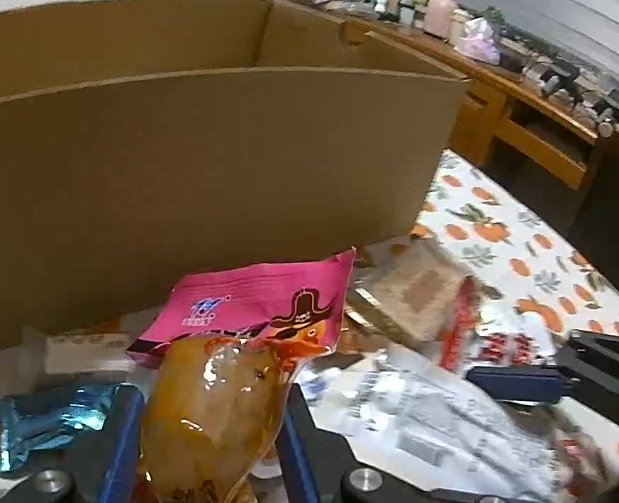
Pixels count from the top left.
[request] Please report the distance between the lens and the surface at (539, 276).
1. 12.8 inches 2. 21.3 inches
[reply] 1. 12.8 inches
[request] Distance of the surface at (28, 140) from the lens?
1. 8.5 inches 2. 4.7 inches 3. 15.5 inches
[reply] 2. 4.7 inches
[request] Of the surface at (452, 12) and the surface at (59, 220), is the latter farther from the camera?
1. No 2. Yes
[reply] 1. No
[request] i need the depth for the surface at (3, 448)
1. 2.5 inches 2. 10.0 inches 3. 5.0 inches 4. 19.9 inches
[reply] 3. 5.0 inches
